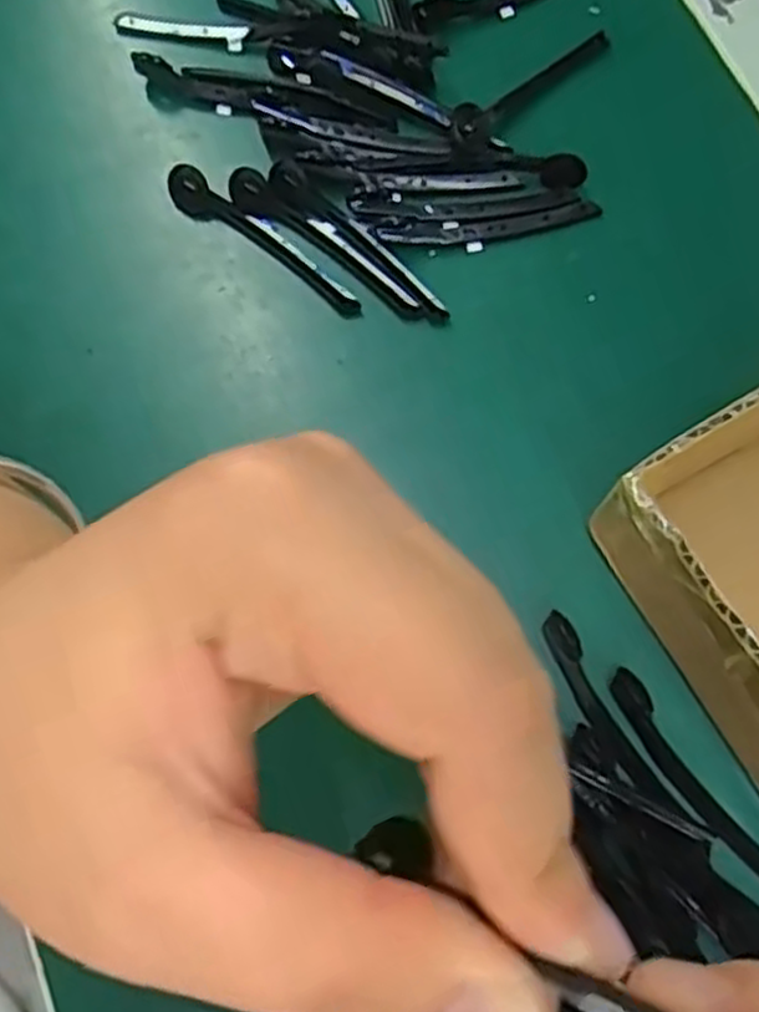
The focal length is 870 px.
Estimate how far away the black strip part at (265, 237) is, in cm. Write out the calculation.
Opposite edges: (168, 174), (358, 317)
True size ≈ 7.5 cm
Apparent size = sqrt((358 - 168)^2 + (317 - 174)^2) = 238 px
Distance = focal length * true size / apparent size = 870 * 7.5 / 238 = 27.4 cm
